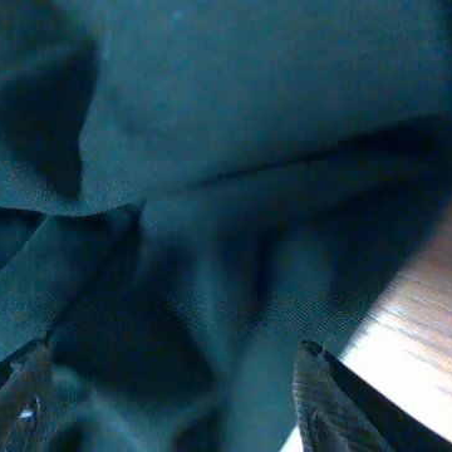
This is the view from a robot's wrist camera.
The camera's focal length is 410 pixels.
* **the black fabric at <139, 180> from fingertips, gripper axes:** 0 inches left; 1 inch up; 2 inches forward.
